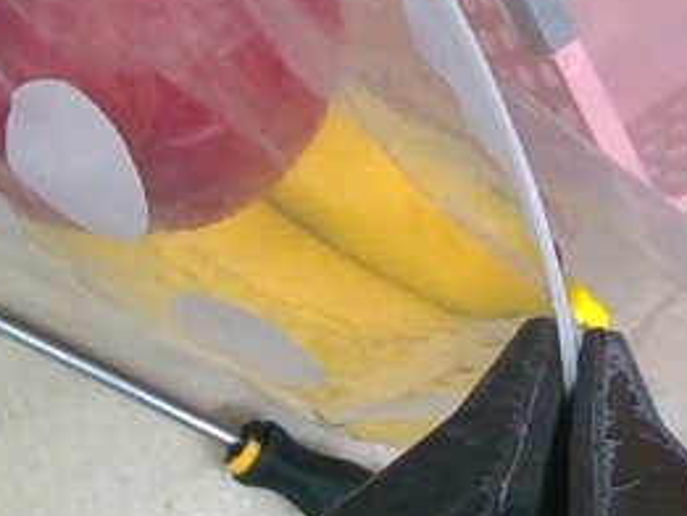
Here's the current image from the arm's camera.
Q1. Quick one: depth of the point at (164,414)?
A) 15 inches B) 25 inches
A1. A)

Q2. is the camera less than 30 inches away from the point at (525,11)
A) Yes B) No
A2. A)

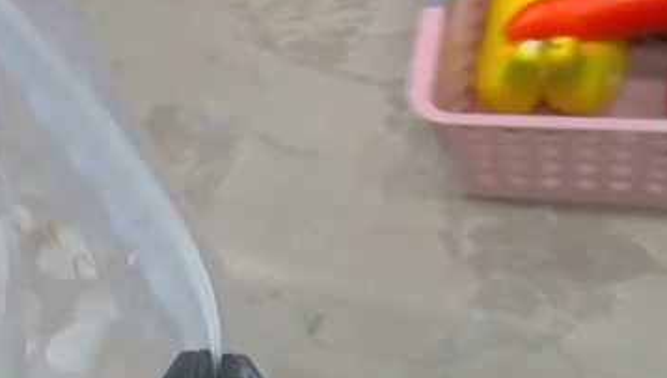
Q3. Quick one: depth of the point at (664,259)?
A) 15 inches B) 8 inches
A3. A)

Q4. is the camera less than 9 inches away from the point at (591,97)
A) No B) Yes
A4. A)

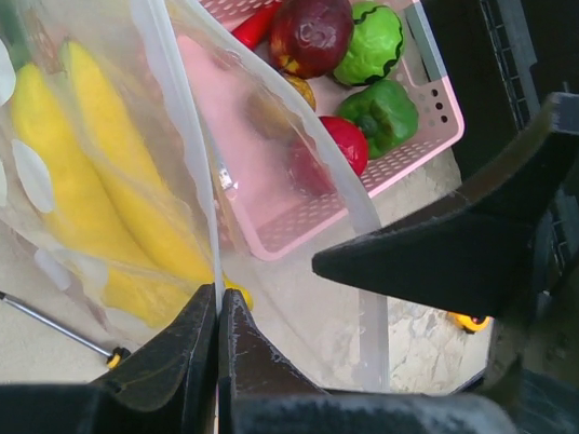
Q5. Quick one: depth of the point at (244,347)?
A) 20 inches B) 4 inches C) 12 inches D) 6 inches
A5. B)

Q6. is the camera less than 8 inches away from the pink basket at (442,119)
A) Yes B) No
A6. B)

